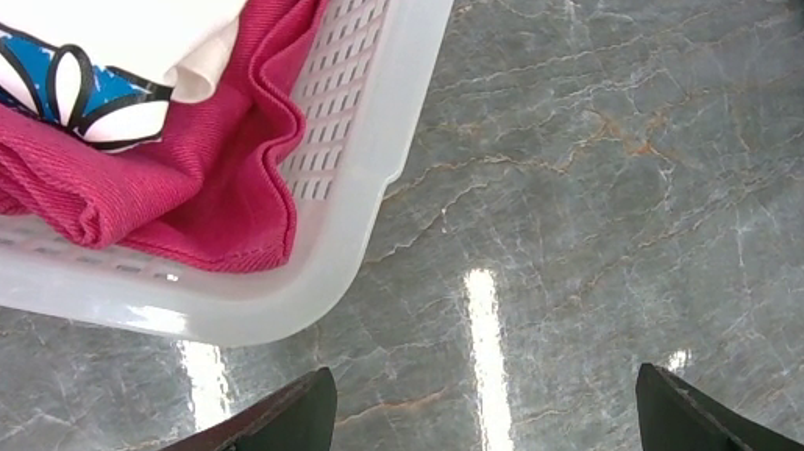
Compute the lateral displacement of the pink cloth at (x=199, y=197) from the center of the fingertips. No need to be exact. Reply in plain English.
For the pink cloth: 109 mm left.
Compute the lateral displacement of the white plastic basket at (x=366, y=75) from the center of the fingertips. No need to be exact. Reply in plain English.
For the white plastic basket: 37 mm left.
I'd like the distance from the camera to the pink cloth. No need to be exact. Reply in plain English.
Roughly 231 mm from the viewpoint.
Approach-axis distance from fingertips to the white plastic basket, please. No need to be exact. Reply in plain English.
95 mm in the pointing direction.
